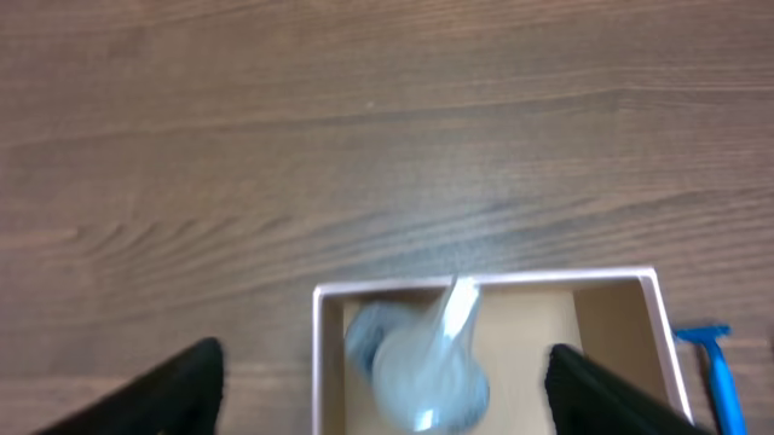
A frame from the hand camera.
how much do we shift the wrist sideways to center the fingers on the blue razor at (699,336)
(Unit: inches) Roughly 9.2 inches to the right.
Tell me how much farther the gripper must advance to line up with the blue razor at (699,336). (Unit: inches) About 6.0 inches along the axis.
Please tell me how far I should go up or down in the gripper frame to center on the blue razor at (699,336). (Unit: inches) Go 5.3 inches down.
